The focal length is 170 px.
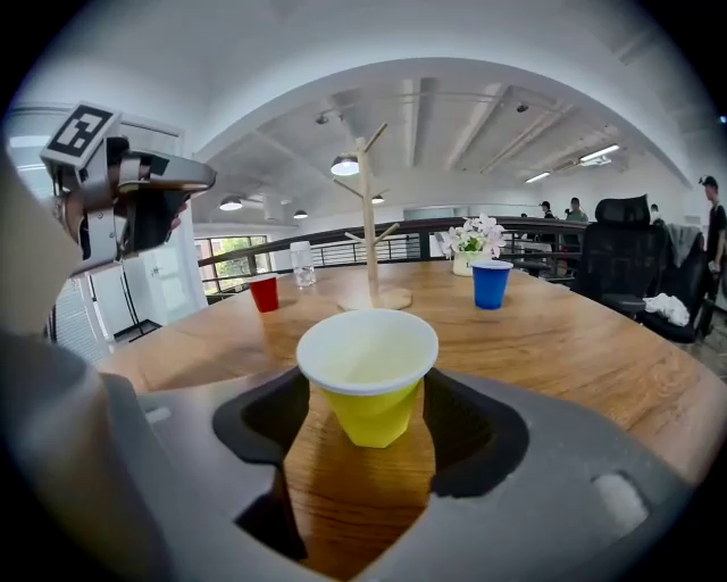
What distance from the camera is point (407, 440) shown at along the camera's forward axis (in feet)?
0.308

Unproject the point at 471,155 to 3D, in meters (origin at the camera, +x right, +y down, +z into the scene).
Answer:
(3.333, -3.984, 4.022)

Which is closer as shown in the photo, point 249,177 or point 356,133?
point 356,133

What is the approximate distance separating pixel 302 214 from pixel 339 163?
3.926 meters

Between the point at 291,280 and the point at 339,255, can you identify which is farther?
the point at 339,255

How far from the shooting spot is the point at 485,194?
5.263 meters

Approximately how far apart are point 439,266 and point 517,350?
56.4 cm

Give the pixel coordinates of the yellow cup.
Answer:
(367,375)

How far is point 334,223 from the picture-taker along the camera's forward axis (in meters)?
6.790

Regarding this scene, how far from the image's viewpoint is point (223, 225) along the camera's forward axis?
12.502ft

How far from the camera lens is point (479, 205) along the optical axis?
548.0 centimetres

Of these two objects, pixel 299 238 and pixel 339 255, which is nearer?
pixel 299 238

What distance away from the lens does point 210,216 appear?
3.431 metres

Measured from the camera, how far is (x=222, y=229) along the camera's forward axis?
3861 mm

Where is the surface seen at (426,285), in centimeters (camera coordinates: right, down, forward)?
(16.4, 0.5, 43.4)

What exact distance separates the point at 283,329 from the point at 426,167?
7.099 m

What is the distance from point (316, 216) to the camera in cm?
678.8

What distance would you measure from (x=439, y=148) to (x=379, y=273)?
573.8cm
